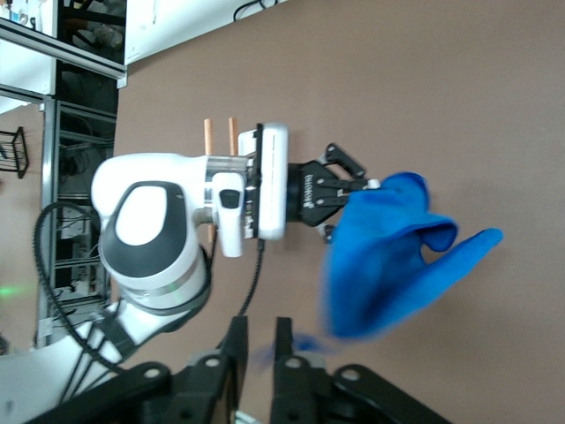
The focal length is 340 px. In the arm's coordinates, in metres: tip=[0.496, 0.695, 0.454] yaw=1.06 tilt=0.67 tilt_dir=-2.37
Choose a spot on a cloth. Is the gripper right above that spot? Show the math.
Cloth: pixel (380, 280)
Going straight down, the gripper lands at: (391, 287)
Offset right in the picture: about -0.008 m
Offset up in the picture: about 0.007 m
Picture right, in the arm's axes = (cos(yaw), sin(yaw)) = (cos(1.06), sin(1.06)) = (0.489, 0.872)
Picture up, in the arm's axes = (-sin(yaw), cos(yaw)) = (-0.872, 0.489)
Move = offset right * picture right + offset up * picture up = -0.008 * (0.489, 0.872) + 0.007 * (-0.872, 0.489) = (-0.010, -0.004) m
Goal = tip + move = (0.496, 0.695) + (-0.010, -0.004) = (0.486, 0.691) m
Distance to move = sqrt((-0.010)^2 + (-0.004)^2) = 0.011 m
Lined up (within 0.02 m)? 0.011 < 0.02, so yes
